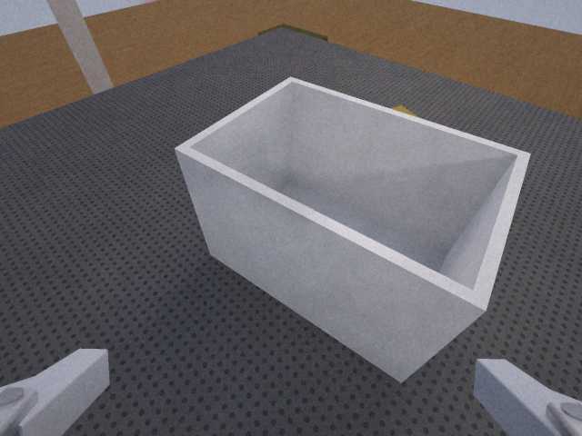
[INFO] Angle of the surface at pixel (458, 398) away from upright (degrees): 90
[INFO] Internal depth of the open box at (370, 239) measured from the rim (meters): 0.14
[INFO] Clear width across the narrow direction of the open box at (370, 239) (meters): 0.15
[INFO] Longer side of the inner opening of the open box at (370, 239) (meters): 0.22
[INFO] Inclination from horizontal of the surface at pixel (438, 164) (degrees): 90
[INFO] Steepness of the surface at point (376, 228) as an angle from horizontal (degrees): 1
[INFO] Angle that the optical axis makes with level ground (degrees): 49
